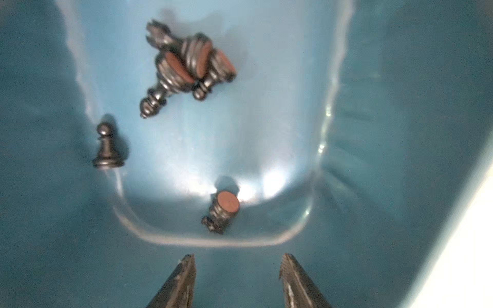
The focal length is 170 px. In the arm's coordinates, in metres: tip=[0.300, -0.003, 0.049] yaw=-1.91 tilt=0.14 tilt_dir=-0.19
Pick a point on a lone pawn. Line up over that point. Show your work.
Lone pawn: at (108, 149)
Going straight down, the gripper lands at: (236, 220)
Offset right in the picture ≈ -0.083 m
Offset up in the picture ≈ 0.052 m
Picture right, in the arm's axes = (cos(yaw), sin(yaw)) = (cos(-1.91), sin(-1.91)) = (-0.333, -0.943)
Picture up, in the arm's axes = (-sin(yaw), cos(yaw)) = (0.943, -0.333)
Move = offset right × picture right + offset up × picture up = -0.083 × (-0.333, -0.943) + 0.052 × (0.943, -0.333) = (0.077, 0.061) m
Target = tip + move = (0.300, -0.003) + (0.077, 0.061) = (0.377, 0.058) m
Distance to move = √(0.077² + 0.061²) = 0.098 m
Lined up before moving (within 0.02 m)? 0.098 ≥ 0.02, so no
